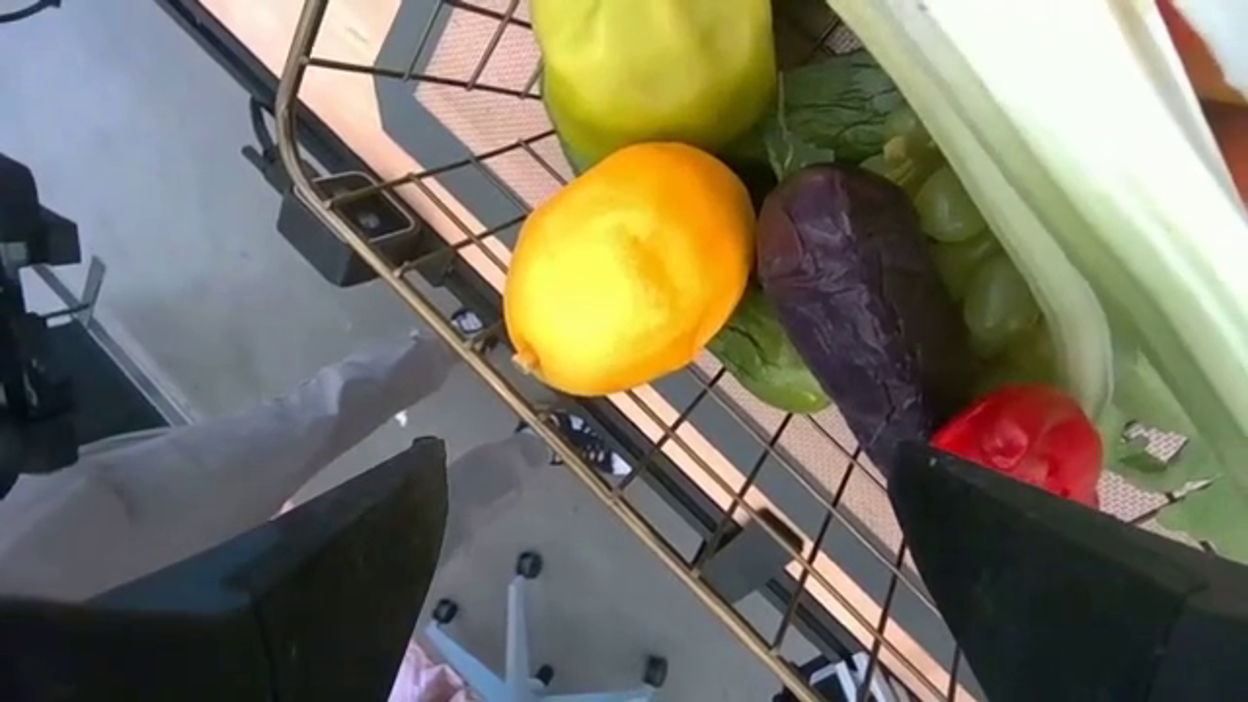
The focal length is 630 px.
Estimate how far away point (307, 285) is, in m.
1.552
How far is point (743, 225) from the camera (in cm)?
15.8
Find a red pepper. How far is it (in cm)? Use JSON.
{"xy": [1024, 431], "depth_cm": 12.7}
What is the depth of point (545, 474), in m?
1.415
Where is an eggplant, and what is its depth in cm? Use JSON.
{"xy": [868, 314], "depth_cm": 14.2}
